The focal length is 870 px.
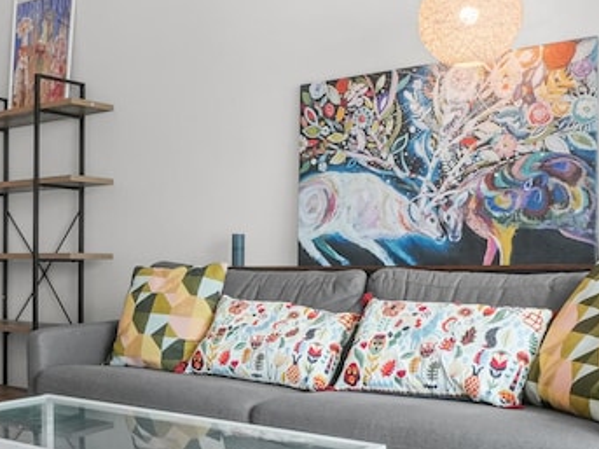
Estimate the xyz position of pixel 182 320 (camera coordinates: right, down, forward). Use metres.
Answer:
(-0.47, 0.39, 3.46)

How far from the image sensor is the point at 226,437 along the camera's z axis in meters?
2.10

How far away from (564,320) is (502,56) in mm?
1180

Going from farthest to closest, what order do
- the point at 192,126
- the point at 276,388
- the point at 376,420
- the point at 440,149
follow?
the point at 192,126
the point at 440,149
the point at 276,388
the point at 376,420

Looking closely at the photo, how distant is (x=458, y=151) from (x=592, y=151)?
0.49 m

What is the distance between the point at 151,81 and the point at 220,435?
270 cm

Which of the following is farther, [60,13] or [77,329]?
[60,13]

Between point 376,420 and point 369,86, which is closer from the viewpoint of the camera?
point 376,420

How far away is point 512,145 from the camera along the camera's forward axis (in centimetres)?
336

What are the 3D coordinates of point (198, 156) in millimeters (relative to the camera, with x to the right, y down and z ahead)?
(-498, -334, 4235)

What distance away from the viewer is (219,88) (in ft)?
13.7

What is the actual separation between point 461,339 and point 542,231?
29.4 inches

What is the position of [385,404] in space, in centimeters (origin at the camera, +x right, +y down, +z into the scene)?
(25, 53, 258)

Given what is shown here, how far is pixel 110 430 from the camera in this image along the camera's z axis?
85.3 inches

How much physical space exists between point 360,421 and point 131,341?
1294mm

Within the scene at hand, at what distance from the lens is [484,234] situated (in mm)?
3399

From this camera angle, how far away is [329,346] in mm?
3019

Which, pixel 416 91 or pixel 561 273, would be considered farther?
pixel 416 91

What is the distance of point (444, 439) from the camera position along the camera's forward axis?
7.80ft

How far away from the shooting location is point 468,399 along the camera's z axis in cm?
267

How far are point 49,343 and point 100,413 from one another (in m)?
1.10

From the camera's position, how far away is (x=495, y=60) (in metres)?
3.32

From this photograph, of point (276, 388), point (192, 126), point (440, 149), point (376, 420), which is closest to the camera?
point (376, 420)
